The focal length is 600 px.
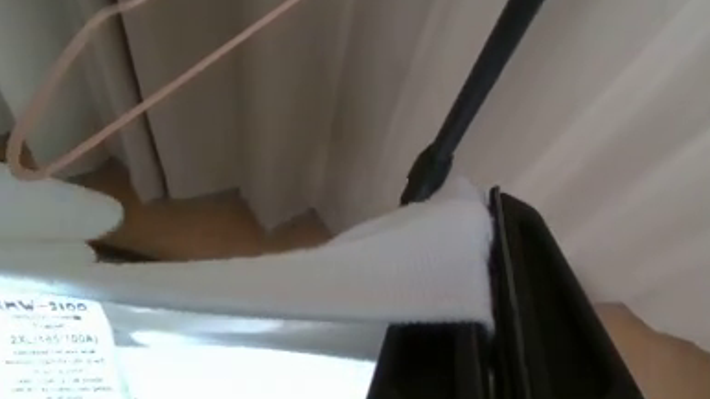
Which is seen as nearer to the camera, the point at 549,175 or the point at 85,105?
the point at 549,175

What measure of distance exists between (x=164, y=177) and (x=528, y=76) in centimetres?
77.9

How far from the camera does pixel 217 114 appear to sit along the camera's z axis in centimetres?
108.5

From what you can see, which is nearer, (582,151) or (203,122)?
(582,151)

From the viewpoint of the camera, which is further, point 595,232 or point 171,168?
point 171,168

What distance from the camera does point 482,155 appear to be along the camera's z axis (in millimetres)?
959

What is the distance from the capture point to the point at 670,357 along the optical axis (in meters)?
1.409

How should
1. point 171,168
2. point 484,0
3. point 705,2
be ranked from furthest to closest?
point 171,168 > point 484,0 > point 705,2

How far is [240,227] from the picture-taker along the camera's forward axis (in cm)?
136.2

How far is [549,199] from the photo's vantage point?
103.8cm

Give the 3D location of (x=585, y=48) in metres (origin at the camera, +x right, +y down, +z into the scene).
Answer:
(0.273, -0.178, 0.690)

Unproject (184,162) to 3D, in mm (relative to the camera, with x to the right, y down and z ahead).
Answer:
(-318, -67, 1200)

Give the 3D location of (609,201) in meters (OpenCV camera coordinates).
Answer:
(0.418, 0.002, 0.941)

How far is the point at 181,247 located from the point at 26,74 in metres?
0.437

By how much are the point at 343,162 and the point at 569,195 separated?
408 millimetres

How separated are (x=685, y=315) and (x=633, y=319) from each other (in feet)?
0.550

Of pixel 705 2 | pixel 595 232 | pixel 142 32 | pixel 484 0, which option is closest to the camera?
pixel 705 2

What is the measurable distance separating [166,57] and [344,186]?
1.277ft

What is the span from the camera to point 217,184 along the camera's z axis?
1310 mm

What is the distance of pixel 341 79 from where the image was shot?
0.949 meters

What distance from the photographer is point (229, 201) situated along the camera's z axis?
1.385 meters

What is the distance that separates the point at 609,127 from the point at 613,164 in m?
0.086

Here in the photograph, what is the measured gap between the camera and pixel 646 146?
0.816 meters
